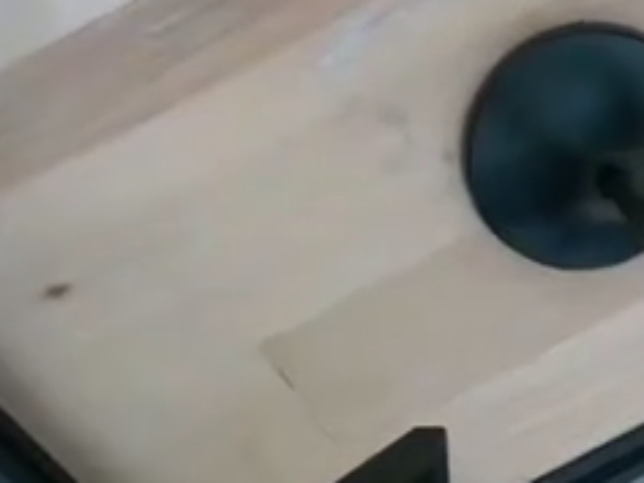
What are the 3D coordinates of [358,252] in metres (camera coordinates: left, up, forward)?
(-0.011, -0.003, 0.258)

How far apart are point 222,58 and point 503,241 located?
8.7 cm

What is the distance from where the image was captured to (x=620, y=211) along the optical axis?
21.5 centimetres

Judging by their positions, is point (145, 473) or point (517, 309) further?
point (145, 473)

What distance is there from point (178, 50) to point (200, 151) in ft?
0.086

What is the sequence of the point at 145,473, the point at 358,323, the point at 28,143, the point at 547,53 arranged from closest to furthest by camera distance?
the point at 547,53
the point at 28,143
the point at 358,323
the point at 145,473

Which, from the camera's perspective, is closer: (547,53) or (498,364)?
(547,53)

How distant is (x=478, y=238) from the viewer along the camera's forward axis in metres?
0.255

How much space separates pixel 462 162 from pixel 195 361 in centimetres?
9.8

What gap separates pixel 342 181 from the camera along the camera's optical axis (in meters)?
0.249

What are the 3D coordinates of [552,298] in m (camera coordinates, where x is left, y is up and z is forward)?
(-0.070, -0.017, 0.263)

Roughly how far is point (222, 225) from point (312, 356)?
48 millimetres

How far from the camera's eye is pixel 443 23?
23.1cm

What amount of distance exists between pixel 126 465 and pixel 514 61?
169mm

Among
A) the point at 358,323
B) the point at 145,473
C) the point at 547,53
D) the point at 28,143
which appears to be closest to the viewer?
the point at 547,53

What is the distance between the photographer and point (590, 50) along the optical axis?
8.78 inches

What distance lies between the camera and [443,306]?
265 mm

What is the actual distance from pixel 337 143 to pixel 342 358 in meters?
0.068

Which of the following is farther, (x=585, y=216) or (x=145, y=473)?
(x=145, y=473)

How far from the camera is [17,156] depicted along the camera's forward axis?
0.249 metres

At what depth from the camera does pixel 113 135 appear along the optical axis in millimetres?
246

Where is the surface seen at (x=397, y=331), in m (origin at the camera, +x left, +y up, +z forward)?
(-0.023, -0.027, 0.268)

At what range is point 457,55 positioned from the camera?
0.767 feet
